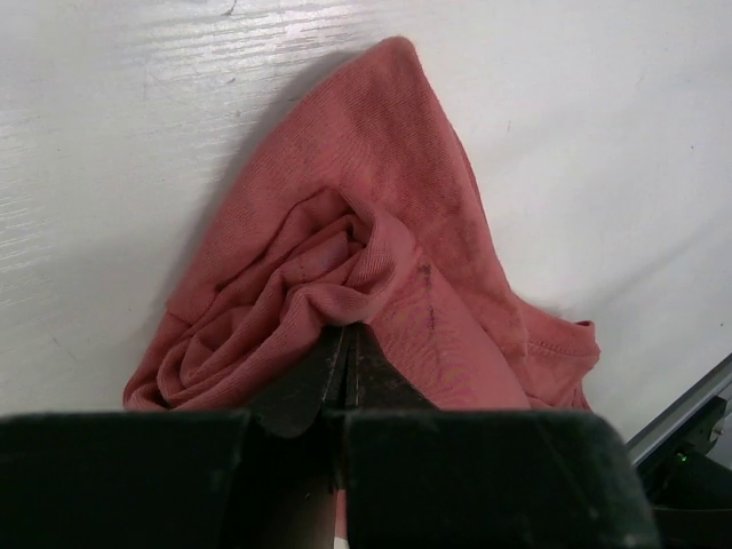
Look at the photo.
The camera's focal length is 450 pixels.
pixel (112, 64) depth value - 0.11 m.
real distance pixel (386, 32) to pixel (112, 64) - 0.08 m.
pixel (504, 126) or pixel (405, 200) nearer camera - Pixel (405, 200).
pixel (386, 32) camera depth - 0.14 m.
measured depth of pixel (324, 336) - 0.13 m.
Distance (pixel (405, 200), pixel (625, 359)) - 0.25 m.
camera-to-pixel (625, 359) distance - 0.32 m.
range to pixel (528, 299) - 0.23 m.
